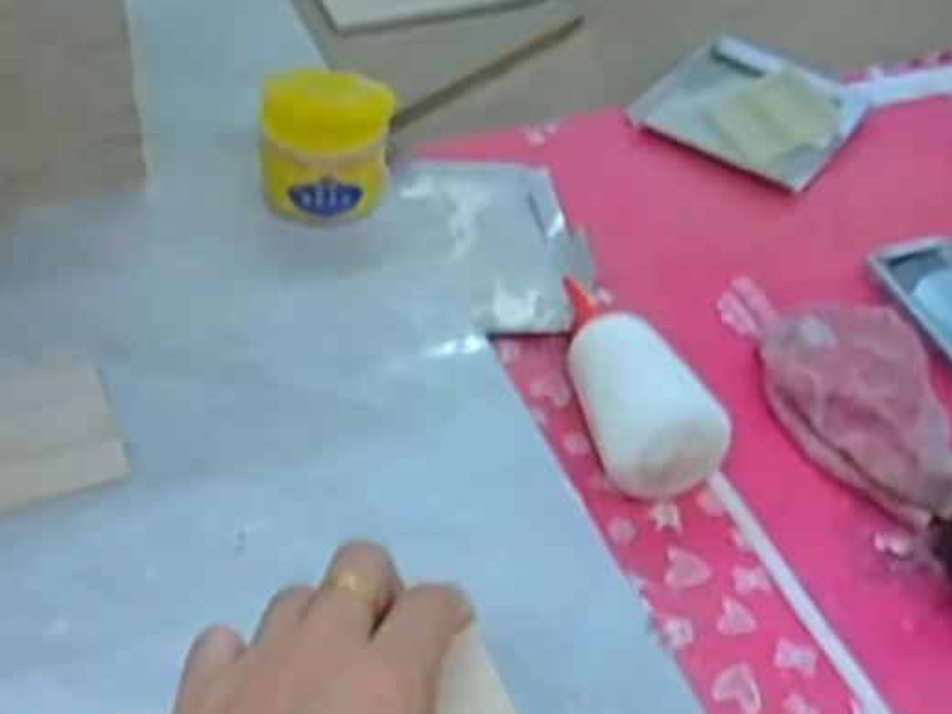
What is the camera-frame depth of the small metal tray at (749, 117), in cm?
83.3
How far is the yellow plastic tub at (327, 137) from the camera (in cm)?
69.3
